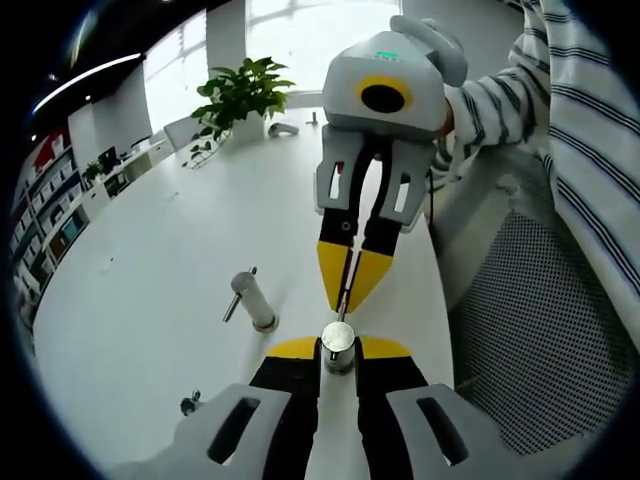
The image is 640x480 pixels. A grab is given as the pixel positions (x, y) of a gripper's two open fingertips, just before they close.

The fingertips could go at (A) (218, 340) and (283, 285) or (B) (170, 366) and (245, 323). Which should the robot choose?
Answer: A

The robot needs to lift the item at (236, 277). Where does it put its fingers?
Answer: [[216, 318], [292, 296]]

